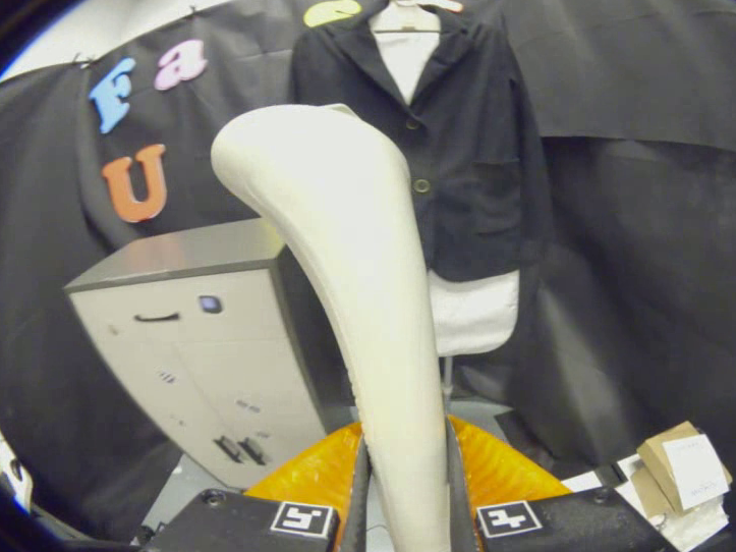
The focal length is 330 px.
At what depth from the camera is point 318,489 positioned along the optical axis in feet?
0.255

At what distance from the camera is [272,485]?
3.05 inches

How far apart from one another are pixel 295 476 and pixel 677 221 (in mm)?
471

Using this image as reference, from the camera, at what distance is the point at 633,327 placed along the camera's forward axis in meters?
0.385

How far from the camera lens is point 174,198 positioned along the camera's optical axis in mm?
624

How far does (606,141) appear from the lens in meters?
0.338

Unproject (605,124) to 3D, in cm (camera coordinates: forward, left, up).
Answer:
(32.9, -32.8, 26.1)

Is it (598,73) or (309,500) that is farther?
(598,73)

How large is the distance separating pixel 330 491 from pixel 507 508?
51mm

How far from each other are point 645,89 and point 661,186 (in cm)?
16.2

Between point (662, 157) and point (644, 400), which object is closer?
point (662, 157)

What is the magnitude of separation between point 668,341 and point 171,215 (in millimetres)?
975

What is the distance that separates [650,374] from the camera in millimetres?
347

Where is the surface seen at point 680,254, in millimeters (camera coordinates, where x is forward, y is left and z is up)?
(271, -391, 39)

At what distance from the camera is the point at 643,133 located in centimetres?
26.6

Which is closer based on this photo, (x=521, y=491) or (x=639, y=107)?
(x=521, y=491)

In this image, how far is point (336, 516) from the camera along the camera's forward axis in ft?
0.199
